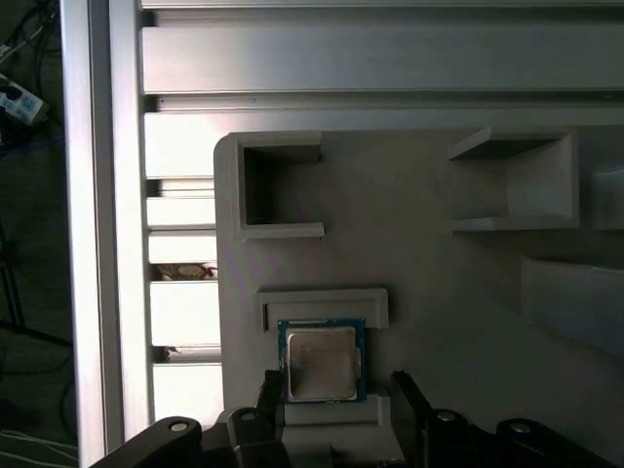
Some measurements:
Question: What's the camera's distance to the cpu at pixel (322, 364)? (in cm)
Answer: 16.5 cm.

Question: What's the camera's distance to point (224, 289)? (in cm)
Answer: 17.7 cm.

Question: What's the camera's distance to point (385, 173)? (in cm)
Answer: 17.6 cm.

